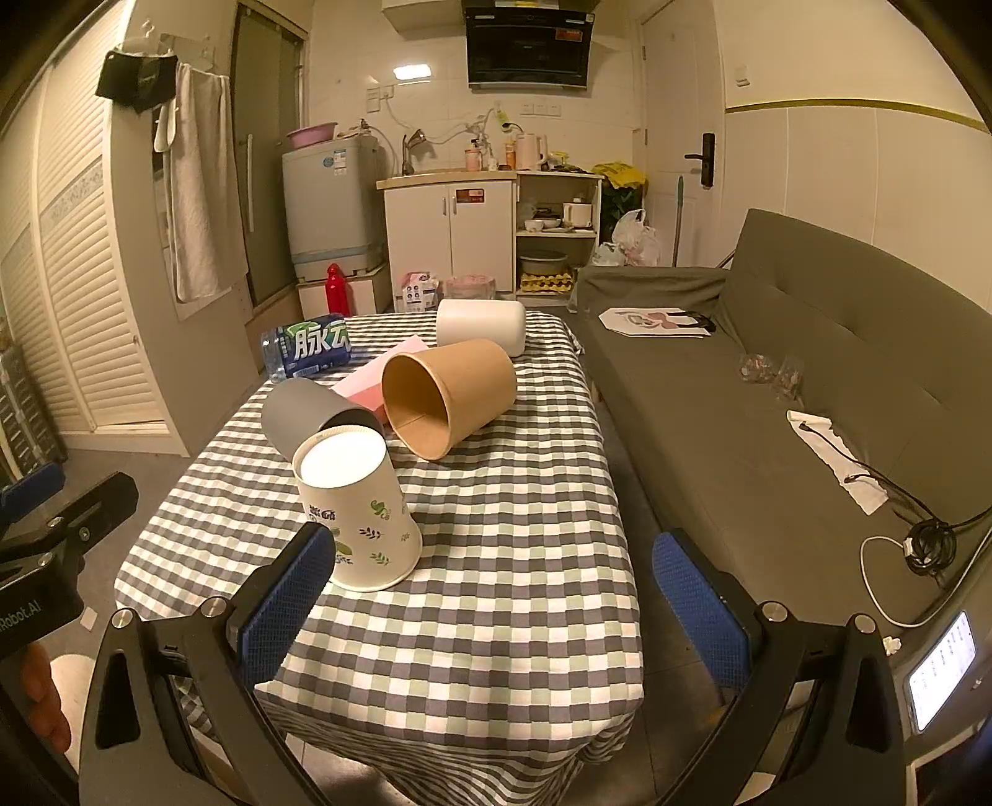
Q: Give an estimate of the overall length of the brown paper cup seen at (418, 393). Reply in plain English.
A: 11.4cm or so.
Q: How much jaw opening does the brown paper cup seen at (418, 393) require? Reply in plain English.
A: Around 7.3cm, I'd say.
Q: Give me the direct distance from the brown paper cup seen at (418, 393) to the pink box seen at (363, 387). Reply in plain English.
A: My estimate is 5.1cm.
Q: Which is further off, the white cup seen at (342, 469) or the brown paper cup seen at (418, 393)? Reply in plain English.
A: Probably the brown paper cup.
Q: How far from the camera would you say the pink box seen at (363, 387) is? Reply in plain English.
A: It's 31.5cm away.
